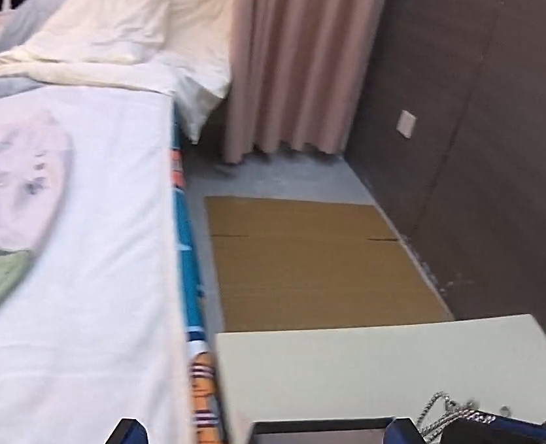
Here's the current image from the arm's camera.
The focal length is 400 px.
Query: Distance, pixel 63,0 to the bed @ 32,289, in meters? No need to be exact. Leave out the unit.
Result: 1.42
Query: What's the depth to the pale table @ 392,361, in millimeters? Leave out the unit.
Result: 373
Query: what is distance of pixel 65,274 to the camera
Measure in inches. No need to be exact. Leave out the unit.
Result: 15
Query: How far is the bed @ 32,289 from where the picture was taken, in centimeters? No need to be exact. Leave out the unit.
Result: 36
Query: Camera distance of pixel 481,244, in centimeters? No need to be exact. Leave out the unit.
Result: 105
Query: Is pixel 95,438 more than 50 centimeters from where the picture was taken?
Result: no
